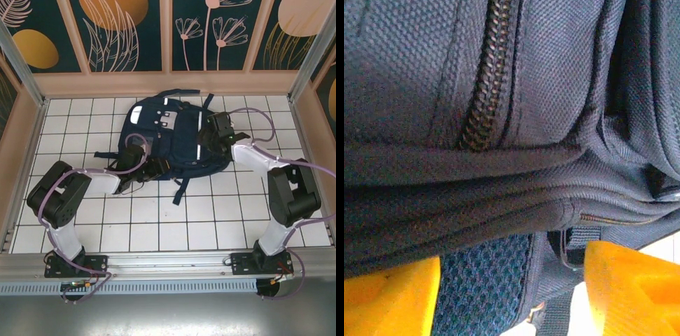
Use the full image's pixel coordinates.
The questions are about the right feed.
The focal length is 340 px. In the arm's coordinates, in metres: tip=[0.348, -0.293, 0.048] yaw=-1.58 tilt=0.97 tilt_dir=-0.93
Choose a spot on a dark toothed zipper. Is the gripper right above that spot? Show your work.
Dark toothed zipper: at (491, 40)
Spot straight below the gripper: (487, 250)
Error right in the picture ~ -0.017 m
Error up in the picture ~ 0.056 m
Picture right, in the arm's axes = (cos(yaw), sin(yaw)) = (cos(-1.58), sin(-1.58)) = (-0.009, -1.000)
Picture up, in the arm's axes = (-sin(yaw), cos(yaw)) = (1.000, -0.009)
Move = error right * picture right + error up * picture up = -0.017 * (-0.009, -1.000) + 0.056 * (1.000, -0.009) = (0.056, 0.016) m
Target = tip + move = (0.348, -0.293) + (0.056, 0.016) = (0.404, -0.277) m
Distance to move = sqrt(0.056**2 + 0.016**2) = 0.058 m
Lined up (within 0.02 m)? 0.058 >= 0.02, so no
